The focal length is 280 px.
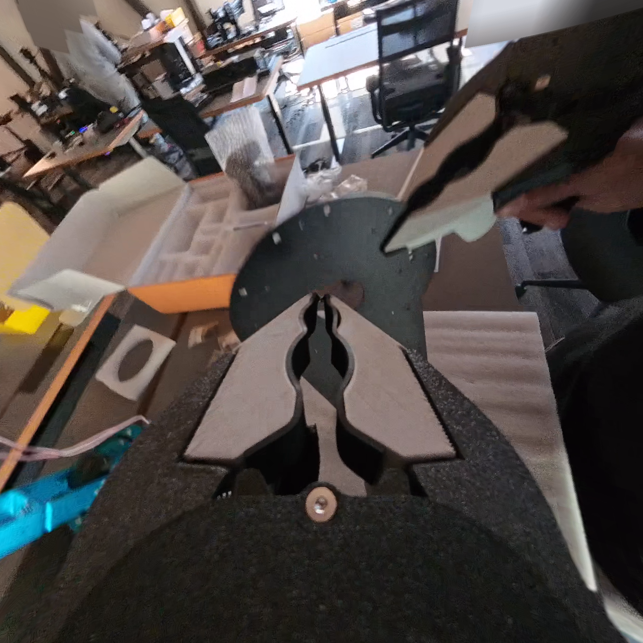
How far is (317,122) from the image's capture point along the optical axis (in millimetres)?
3259

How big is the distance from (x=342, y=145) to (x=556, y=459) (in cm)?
315.3

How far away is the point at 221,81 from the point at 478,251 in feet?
9.761

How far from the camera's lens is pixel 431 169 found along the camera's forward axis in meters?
0.170

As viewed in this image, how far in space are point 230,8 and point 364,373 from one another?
4.772 metres

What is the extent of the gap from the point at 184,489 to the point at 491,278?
465 millimetres

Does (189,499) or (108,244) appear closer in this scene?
(189,499)

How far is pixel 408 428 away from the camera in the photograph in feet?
0.227

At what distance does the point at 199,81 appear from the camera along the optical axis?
246.3 cm

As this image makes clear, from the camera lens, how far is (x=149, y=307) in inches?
24.68

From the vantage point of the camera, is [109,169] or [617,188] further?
[109,169]

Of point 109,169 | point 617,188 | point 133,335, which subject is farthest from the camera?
point 109,169

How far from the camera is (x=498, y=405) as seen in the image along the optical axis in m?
0.324

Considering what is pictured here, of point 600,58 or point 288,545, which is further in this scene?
point 600,58

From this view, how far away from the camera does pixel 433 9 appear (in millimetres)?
1526

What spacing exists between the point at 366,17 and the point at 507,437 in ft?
14.643

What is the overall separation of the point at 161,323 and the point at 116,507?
0.603 meters

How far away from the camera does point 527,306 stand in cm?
142.9

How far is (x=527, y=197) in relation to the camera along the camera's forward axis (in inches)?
6.93

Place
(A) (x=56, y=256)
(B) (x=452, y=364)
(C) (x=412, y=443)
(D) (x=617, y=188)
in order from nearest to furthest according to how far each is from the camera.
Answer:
(C) (x=412, y=443) < (D) (x=617, y=188) < (B) (x=452, y=364) < (A) (x=56, y=256)

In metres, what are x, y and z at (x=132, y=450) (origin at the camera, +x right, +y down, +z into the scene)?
(-0.043, 0.030, 0.065)

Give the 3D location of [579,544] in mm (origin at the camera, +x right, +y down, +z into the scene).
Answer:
(235, 202, 250)

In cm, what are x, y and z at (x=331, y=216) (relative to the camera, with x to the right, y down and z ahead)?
(0.6, -5.9, 15.9)
